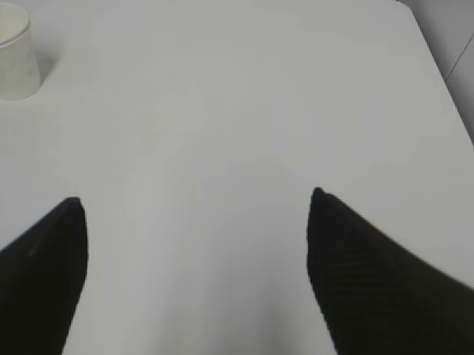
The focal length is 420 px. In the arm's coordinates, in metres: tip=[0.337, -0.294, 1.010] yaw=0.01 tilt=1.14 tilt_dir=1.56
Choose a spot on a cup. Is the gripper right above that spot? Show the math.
Cup: pixel (3, 50)
Where the gripper would land: below the picture
Error right in the picture ≈ -0.183 m
Error up in the picture ≈ 0.292 m
Picture right, in the arm's axes = (cos(yaw), sin(yaw)) = (cos(0.01), sin(0.01)) = (1.000, 0.010)
Picture up, in the arm's axes = (-sin(yaw), cos(yaw)) = (-0.010, 1.000)
Move = error right × picture right + error up × picture up = -0.183 × (1.000, 0.010) + 0.292 × (-0.010, 1.000) = (-0.186, 0.290) m
Goal = tip + move = (0.337, -0.294) + (-0.186, 0.290) = (0.151, -0.004) m
Length of the move = √((-0.186)² + 0.290²) = 0.345 m
Lined up (within 0.02 m)? 0.345 ≥ 0.02, so no
